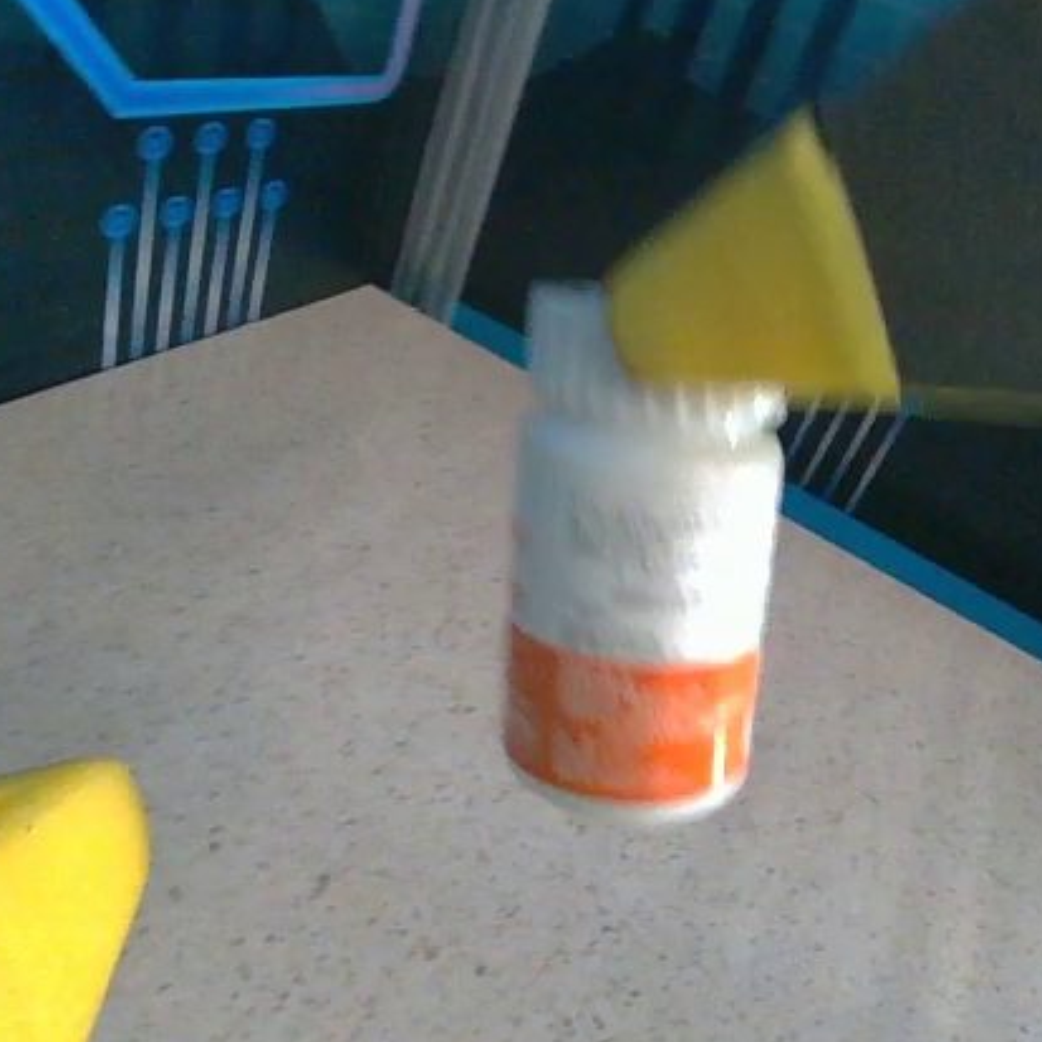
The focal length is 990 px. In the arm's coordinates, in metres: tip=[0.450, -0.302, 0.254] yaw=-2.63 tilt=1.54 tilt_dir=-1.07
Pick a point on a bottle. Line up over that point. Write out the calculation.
Bottle: at (637, 616)
Going straight down, the gripper lands: below the image
Error right in the image ≈ 0.006 m
Error up in the image ≈ 0.050 m
Image right, in the arm's axes = (cos(yaw), sin(yaw)) = (cos(-2.63), sin(-2.63)) = (-0.872, -0.490)
Image up, in the arm's axes = (-sin(yaw), cos(yaw)) = (0.490, -0.872)
Move = error right × image right + error up × image up = 0.006 × (-0.872, -0.490) + 0.050 × (0.490, -0.872) = (0.019, -0.047) m
Goal = tip + move = (0.450, -0.302) + (0.019, -0.047) = (0.469, -0.349) m
Distance to move = √(0.019² + (-0.047)²) = 0.051 m
Already lined up (within 0.02 m)? 0.051 ≥ 0.02, so no
